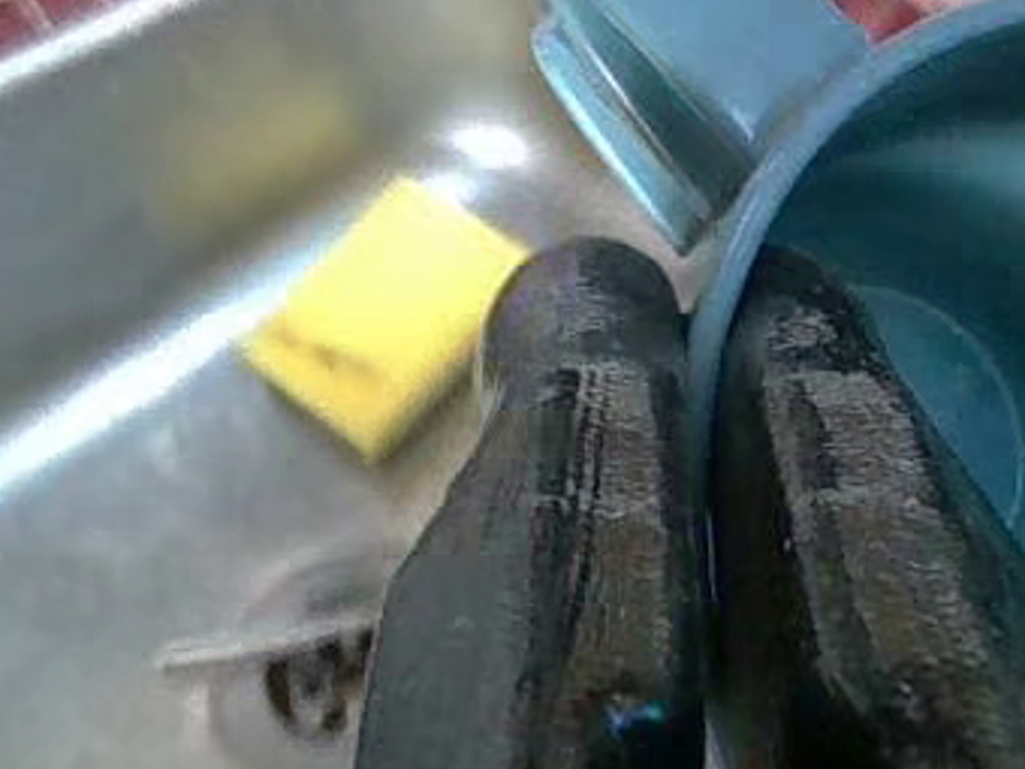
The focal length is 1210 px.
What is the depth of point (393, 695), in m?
0.05
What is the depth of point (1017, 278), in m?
0.12
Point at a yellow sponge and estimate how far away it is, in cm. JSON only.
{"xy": [372, 336], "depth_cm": 43.8}
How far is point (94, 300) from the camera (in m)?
0.43
